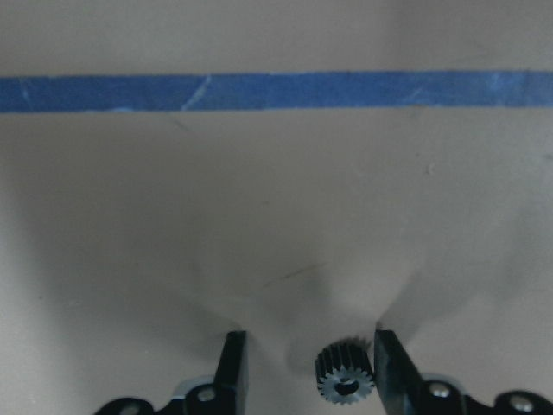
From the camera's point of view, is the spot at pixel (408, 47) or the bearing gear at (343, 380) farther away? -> The bearing gear at (343, 380).
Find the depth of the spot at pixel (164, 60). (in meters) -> About 0.109m.
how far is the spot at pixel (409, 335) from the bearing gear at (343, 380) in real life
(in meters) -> About 0.031m.
